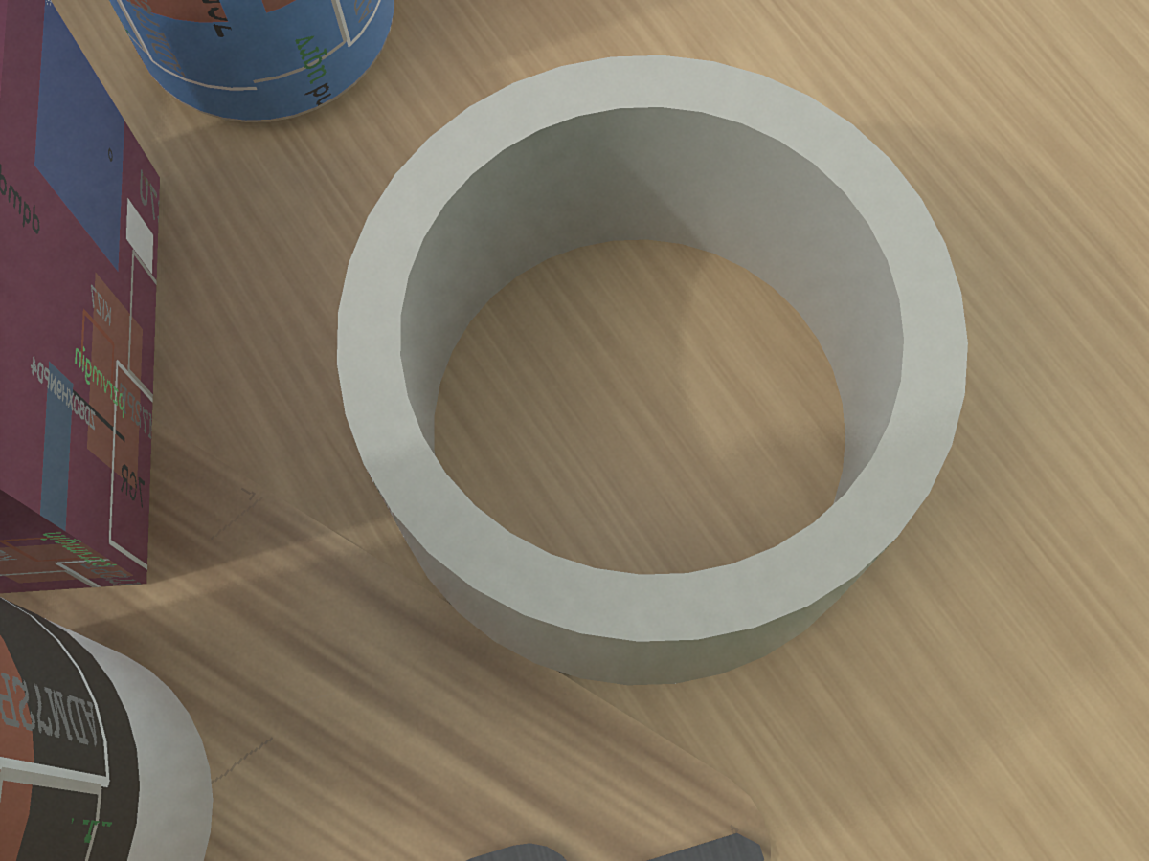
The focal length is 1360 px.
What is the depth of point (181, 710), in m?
0.231
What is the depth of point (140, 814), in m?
0.193
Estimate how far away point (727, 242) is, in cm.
25.4
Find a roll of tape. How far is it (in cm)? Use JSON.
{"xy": [693, 188], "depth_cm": 24.0}
